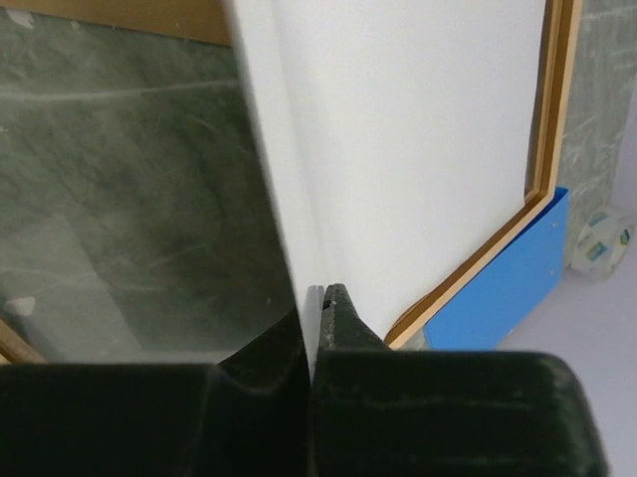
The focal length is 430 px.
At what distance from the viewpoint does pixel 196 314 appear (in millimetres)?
233

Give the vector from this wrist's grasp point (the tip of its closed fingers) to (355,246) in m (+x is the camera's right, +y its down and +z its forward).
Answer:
(0.020, -0.013, 0.117)

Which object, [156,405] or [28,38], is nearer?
[156,405]

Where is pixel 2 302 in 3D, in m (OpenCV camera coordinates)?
(-0.122, 0.025, 0.173)

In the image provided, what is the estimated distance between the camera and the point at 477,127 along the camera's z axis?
32.1cm

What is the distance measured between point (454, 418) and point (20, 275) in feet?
0.622

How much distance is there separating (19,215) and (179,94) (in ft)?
0.249

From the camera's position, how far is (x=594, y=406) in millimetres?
524

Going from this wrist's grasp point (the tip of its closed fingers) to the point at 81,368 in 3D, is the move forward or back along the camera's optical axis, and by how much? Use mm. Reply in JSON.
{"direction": "back", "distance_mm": 115}

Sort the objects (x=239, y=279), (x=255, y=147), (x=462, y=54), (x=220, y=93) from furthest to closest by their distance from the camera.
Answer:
(x=462, y=54) → (x=239, y=279) → (x=255, y=147) → (x=220, y=93)

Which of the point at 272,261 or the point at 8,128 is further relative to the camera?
the point at 272,261

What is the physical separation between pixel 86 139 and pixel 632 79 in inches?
24.14

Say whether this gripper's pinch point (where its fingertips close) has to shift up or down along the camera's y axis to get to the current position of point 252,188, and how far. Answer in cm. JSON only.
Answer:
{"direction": "up", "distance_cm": 4.4}

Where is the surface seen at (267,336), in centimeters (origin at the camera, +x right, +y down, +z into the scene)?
(-1.1, 2.1, 9.4)

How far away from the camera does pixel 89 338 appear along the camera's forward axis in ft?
0.656

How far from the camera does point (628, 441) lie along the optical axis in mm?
485

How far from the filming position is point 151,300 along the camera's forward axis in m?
0.213

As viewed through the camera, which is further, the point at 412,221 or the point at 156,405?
the point at 412,221

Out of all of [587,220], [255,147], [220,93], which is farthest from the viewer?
[587,220]

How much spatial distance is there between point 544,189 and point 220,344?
0.351m

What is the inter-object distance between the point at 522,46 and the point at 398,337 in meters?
0.250

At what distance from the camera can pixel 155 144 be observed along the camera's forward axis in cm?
18.6

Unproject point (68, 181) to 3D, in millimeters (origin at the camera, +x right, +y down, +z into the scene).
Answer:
(-96, -22, 171)

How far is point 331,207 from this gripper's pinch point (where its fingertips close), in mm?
95

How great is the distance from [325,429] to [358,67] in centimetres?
21.3

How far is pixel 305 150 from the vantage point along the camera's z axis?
0.685 ft

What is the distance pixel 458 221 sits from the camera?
0.351m
